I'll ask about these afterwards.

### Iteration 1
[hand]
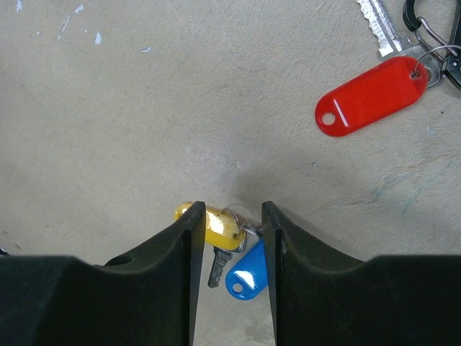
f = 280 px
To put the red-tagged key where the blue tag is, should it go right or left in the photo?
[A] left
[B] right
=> [A] left

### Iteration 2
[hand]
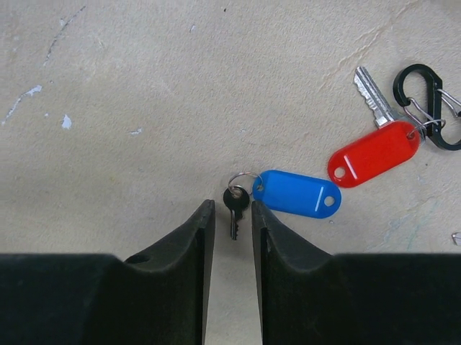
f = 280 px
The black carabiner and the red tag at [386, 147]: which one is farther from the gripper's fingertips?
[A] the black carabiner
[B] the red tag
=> [A] the black carabiner
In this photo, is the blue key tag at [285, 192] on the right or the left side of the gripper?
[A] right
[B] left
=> [A] right
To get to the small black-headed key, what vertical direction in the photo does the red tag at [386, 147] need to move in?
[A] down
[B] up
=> [A] down
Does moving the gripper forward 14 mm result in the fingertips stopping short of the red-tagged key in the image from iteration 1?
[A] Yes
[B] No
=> [A] Yes
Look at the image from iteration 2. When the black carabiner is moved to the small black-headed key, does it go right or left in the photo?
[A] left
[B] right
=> [A] left
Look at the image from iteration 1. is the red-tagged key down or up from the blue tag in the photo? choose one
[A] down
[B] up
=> [B] up
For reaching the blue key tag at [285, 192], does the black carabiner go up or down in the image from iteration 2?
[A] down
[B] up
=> [A] down
